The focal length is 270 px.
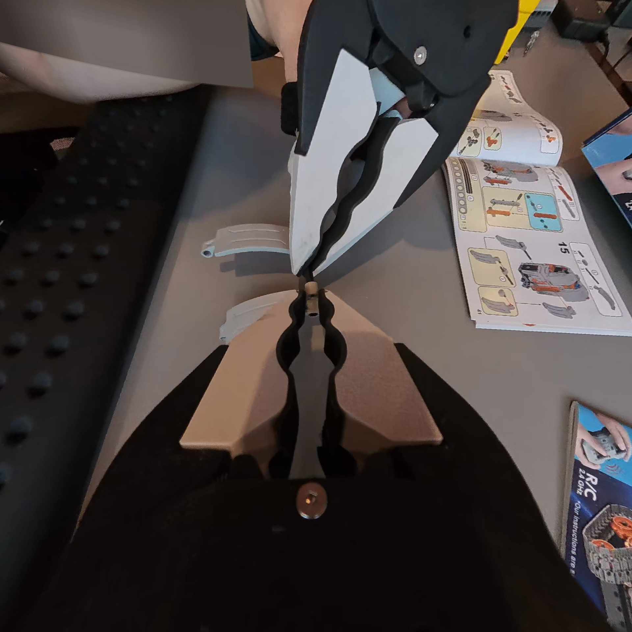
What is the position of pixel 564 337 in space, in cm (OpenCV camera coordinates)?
(18.3, 1.6, 19.5)

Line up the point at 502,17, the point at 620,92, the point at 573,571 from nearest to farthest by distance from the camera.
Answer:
the point at 502,17 → the point at 573,571 → the point at 620,92

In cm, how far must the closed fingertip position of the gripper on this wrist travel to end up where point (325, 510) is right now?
11.5

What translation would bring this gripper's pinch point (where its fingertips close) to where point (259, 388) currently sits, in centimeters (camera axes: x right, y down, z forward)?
(-1.5, 3.5, -7.5)

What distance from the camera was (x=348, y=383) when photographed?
0.080 m

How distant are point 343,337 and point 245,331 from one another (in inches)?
1.48

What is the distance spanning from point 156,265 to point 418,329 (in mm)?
199

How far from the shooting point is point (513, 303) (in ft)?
0.667

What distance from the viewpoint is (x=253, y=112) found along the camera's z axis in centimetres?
28.2

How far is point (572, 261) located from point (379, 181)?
20.4cm

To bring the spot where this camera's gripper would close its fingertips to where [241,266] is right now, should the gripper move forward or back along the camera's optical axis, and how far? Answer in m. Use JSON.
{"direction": "forward", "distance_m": 0.051}

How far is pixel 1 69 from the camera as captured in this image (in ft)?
0.729

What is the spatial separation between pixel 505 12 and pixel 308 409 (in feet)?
0.697

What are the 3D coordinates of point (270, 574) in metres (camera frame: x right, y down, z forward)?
(-0.007, 0.041, 0.042)

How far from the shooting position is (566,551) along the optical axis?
0.140 meters

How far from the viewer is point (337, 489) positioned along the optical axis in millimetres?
52

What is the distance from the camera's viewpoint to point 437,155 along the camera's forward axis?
143 mm

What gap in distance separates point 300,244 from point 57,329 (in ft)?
0.486

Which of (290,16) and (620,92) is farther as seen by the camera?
(620,92)

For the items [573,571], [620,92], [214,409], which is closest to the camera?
[214,409]

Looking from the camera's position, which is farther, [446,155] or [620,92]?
[620,92]

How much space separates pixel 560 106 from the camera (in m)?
0.323

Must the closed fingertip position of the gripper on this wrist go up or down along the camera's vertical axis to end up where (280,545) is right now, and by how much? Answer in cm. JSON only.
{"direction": "down", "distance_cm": 5.2}

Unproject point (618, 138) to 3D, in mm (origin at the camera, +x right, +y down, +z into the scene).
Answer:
(264, -155, 231)

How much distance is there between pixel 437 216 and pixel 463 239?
1.23 inches

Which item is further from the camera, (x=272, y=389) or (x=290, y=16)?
(x=290, y=16)

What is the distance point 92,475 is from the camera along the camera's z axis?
0.145 meters
